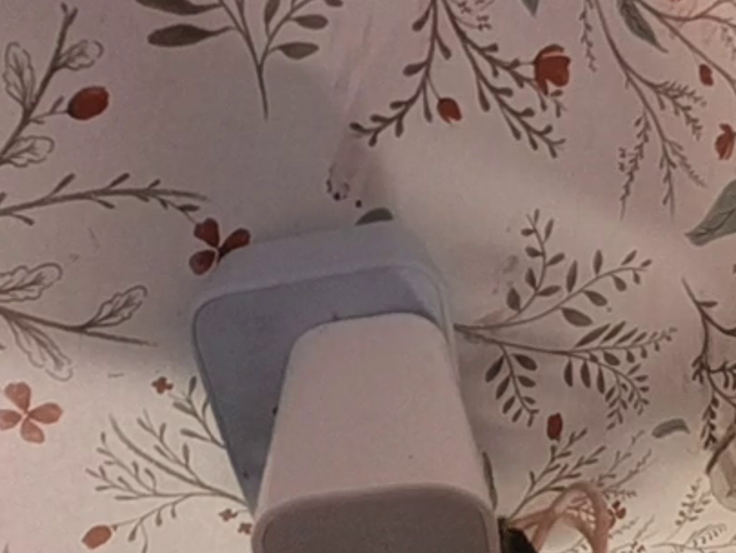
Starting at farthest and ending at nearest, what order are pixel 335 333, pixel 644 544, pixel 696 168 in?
pixel 644 544 > pixel 696 168 > pixel 335 333

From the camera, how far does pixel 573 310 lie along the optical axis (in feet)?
0.538

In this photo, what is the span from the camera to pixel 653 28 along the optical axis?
0.484 feet

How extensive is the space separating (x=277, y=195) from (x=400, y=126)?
0.099 feet

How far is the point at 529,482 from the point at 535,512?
0.014 meters

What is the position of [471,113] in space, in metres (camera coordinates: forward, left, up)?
(0.134, -0.023, 0.036)

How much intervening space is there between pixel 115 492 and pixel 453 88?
118 millimetres

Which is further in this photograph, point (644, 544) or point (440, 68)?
point (644, 544)

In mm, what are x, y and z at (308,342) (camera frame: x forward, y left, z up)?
(105, 10, -11)

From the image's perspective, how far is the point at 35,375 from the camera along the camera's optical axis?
0.114 meters

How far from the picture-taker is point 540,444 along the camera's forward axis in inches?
6.92

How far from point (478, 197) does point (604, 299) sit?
0.055 metres

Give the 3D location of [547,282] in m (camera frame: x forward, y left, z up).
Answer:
(0.158, -0.047, -0.002)

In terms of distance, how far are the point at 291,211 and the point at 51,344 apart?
2.22 inches

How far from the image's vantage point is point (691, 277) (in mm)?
182

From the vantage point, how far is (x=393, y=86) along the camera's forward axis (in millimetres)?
125

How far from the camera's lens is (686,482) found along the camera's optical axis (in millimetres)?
222

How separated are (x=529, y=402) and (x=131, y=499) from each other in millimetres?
108

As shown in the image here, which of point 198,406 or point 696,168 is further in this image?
point 696,168

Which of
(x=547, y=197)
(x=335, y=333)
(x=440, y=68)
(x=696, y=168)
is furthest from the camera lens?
(x=696, y=168)

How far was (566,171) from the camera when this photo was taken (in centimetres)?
14.9

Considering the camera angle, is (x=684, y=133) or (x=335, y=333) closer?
(x=335, y=333)

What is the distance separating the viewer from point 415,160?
0.132 meters
